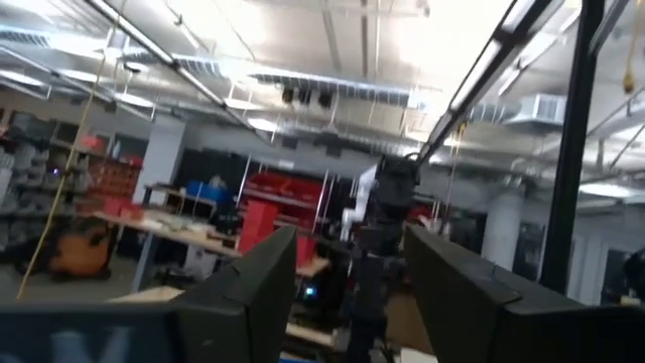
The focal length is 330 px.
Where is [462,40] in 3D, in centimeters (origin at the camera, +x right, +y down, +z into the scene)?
(109.2, -114.1, 257.4)

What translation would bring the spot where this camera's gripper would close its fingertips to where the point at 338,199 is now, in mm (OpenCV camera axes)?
(177, 187, 4461)

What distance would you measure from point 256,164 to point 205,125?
3.527 ft

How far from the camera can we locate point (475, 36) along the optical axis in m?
2.496

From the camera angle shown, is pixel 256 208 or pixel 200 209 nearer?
pixel 256 208

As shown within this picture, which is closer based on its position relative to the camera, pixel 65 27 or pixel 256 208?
pixel 256 208

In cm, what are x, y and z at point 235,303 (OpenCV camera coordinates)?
(-1.6, 2.1, 5.8)

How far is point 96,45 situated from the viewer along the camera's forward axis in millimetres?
3645

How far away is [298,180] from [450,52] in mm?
2713

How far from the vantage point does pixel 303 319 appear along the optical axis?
3419mm

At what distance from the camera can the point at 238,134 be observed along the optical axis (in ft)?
16.941

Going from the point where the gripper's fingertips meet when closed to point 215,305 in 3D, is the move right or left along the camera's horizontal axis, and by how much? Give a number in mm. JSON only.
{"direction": "left", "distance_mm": 29}

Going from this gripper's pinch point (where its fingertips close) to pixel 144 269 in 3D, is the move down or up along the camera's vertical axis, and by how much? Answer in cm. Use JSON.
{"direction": "down", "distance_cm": 74.8}

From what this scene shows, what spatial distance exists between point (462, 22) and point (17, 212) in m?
4.397

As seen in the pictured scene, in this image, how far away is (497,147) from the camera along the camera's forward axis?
161.40 inches

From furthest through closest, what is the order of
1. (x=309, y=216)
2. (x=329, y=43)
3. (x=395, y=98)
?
(x=309, y=216) > (x=395, y=98) > (x=329, y=43)

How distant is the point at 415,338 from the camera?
2.265m

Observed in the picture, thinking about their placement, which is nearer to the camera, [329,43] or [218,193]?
[329,43]

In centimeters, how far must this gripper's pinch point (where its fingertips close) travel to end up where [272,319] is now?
4.2

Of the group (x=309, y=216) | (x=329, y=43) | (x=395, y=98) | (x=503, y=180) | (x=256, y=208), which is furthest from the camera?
(x=503, y=180)

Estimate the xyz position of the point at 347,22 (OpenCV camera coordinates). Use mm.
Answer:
(187, -1343, 2697)

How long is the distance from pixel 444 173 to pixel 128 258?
4.584 metres

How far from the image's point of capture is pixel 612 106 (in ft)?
8.500

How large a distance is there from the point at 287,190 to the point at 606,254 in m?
4.728

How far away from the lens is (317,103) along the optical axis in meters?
4.234

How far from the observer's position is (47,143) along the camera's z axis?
134.58 inches

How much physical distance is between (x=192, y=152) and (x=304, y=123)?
1866 millimetres
